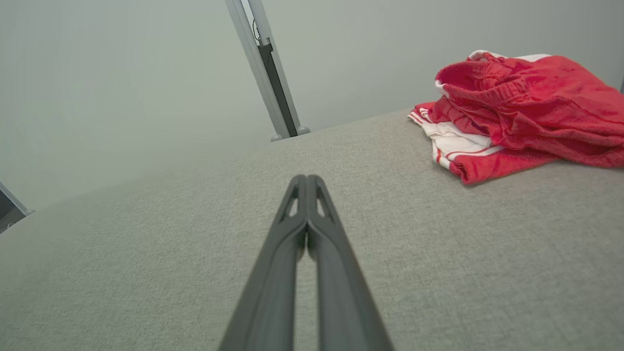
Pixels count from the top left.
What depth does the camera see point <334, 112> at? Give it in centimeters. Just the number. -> 81.2
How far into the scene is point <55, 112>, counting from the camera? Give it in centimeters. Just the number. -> 78.5
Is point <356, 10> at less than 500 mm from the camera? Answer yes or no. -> No.
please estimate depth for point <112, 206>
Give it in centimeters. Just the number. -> 39.9
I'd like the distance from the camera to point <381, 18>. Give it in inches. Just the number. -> 26.7
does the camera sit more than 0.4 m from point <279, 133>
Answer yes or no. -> Yes.
